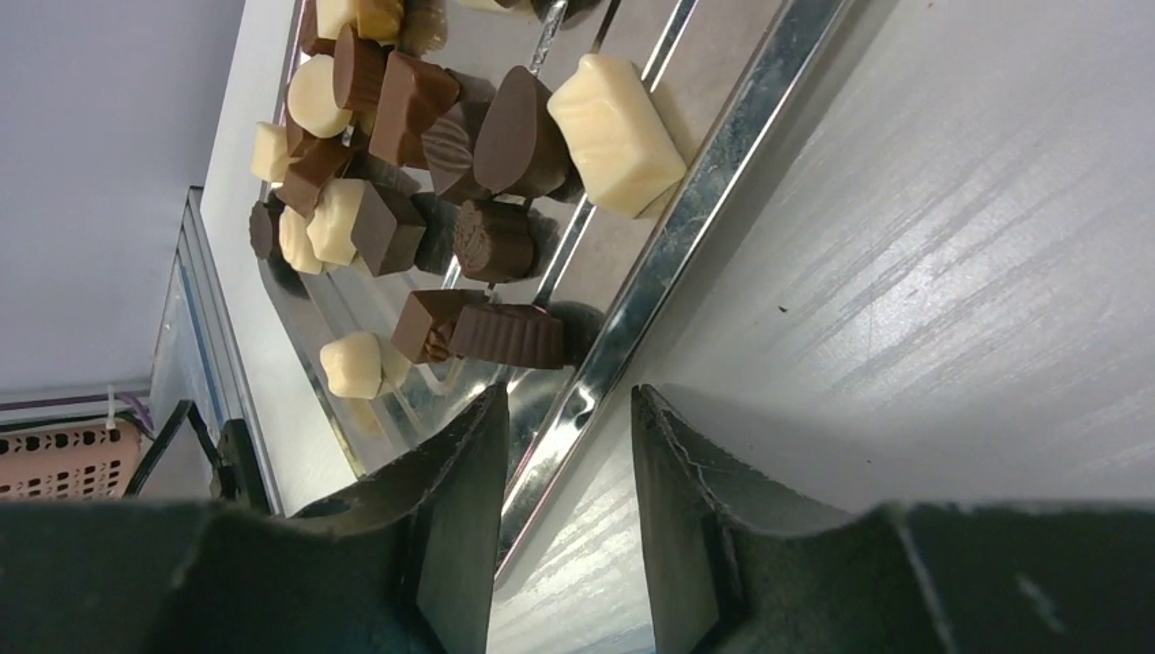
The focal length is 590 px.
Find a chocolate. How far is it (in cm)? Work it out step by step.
Position in the image: (519, 156)
Edges: (508, 193), (547, 90)
Size in the image = √((547 - 508)² + (193 - 90)²) = 110 px
Actual size ≈ 2.8 cm
Depth = focal length · actual size / size in the image = 590 · 2.8 / 110 = 15.0 cm
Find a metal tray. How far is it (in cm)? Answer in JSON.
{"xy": [723, 53], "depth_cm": 13.1}
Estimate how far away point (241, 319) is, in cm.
40.2
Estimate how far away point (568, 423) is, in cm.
16.8
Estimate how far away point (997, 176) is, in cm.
9.8
